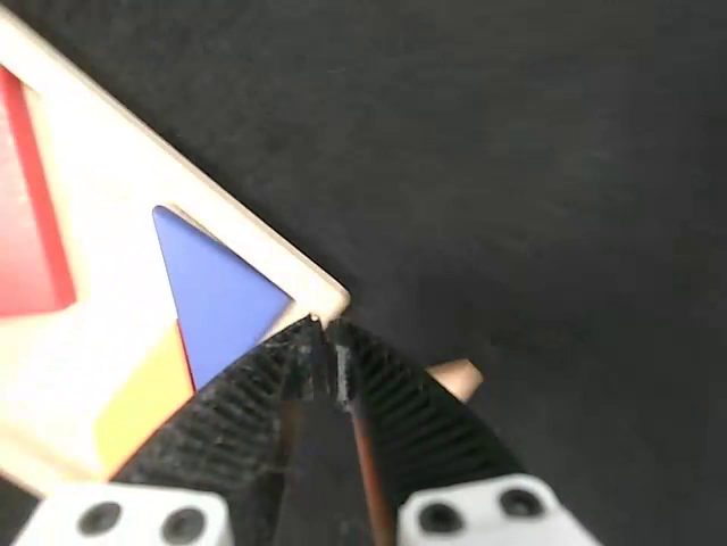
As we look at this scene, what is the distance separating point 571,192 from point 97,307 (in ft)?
0.508

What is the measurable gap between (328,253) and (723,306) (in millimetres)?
138

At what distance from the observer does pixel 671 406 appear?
0.189m

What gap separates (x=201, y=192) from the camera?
155mm

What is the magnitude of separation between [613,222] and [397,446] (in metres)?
0.118

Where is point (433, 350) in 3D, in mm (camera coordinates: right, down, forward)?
(26, 29, 177)

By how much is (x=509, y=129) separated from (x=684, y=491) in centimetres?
15.8

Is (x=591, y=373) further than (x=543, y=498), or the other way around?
(x=591, y=373)

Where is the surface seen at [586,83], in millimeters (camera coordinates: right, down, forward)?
(69, -54, 156)

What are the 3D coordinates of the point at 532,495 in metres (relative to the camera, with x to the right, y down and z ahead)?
(0.026, 0.035, 0.078)

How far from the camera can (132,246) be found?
159 millimetres

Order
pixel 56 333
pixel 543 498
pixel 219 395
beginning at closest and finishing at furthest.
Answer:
pixel 543 498 → pixel 219 395 → pixel 56 333

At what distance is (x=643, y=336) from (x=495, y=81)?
0.102 m

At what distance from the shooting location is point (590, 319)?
0.581 ft

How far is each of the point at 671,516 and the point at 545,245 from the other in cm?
12.7

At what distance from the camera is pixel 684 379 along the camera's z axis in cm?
18.6

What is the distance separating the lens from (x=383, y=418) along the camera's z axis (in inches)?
3.82

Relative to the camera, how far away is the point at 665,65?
0.155 metres

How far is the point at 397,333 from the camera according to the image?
17.4 centimetres

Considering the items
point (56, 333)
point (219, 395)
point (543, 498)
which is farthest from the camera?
point (56, 333)

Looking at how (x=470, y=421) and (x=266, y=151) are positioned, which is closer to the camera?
(x=470, y=421)

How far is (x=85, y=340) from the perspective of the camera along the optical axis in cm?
16.7
